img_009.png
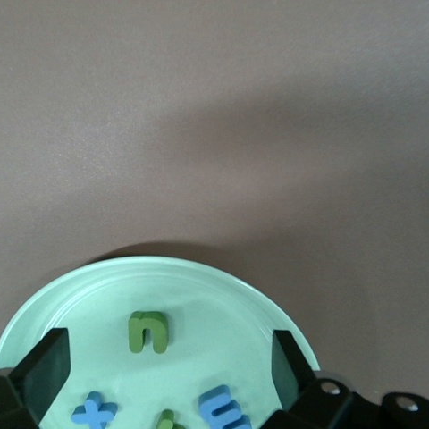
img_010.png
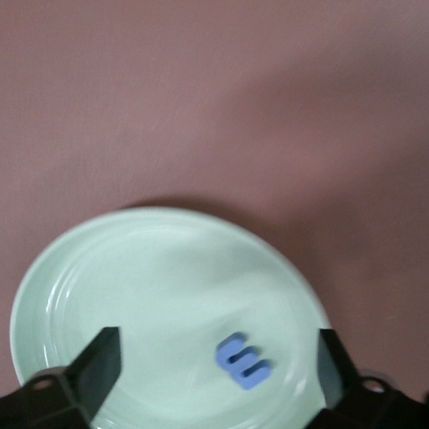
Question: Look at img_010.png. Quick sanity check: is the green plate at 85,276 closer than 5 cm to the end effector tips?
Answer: No

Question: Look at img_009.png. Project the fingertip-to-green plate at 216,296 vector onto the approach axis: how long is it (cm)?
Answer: Around 4.4 cm

